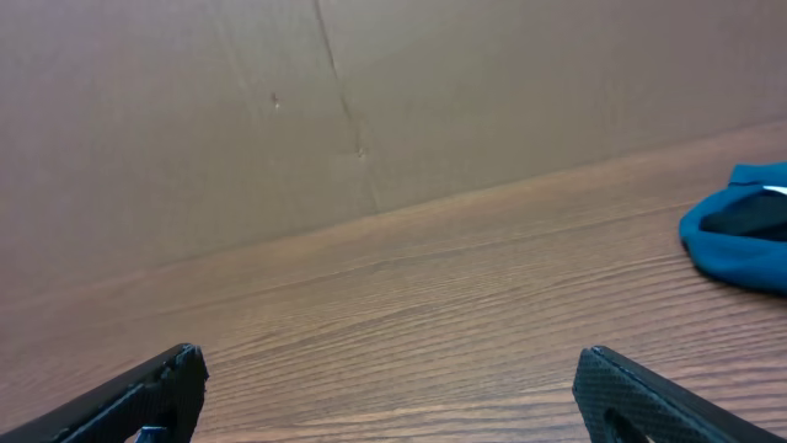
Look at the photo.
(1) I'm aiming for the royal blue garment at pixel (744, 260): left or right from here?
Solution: right
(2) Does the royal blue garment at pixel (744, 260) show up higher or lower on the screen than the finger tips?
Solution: higher
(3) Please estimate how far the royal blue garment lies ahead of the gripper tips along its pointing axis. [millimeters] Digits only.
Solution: 196
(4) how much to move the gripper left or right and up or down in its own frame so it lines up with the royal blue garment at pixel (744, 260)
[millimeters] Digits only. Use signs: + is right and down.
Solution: 274, 84
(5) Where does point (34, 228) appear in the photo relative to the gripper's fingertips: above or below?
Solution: above
